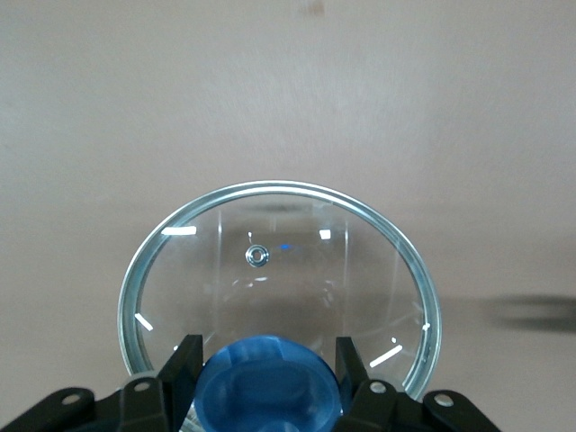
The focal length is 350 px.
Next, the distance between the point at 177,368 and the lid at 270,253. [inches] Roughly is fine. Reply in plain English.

Going straight from the point at 177,368 to the lid at 270,253 covers 5 inches.

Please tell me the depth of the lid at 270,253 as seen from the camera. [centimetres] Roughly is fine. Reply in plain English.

In this image, the depth of the lid at 270,253 is roughly 24 centimetres.

